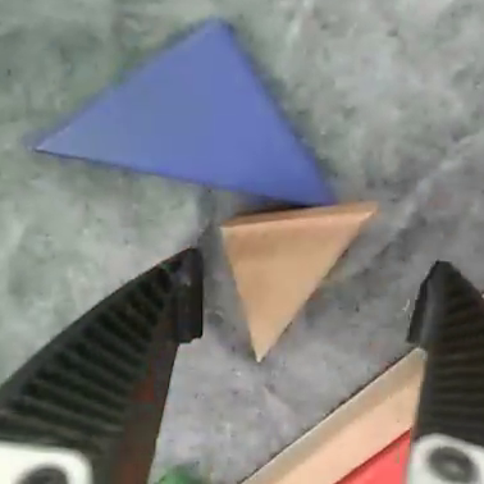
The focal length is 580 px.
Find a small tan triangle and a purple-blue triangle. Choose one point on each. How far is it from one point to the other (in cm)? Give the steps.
Small tan triangle: at (281, 256), depth ≈ 12.4 cm
Purple-blue triangle: at (190, 119), depth ≈ 11.8 cm
Difference across the image ≈ 3.4 cm
Depth difference = 12.4 - 11.8 = 0.6 cm
Distance = √(difference across the image² + depth difference²) = √(3.4² + 0.6²) = 3.5 cm
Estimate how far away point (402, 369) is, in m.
0.138
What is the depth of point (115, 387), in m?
0.087
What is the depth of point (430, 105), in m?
0.126
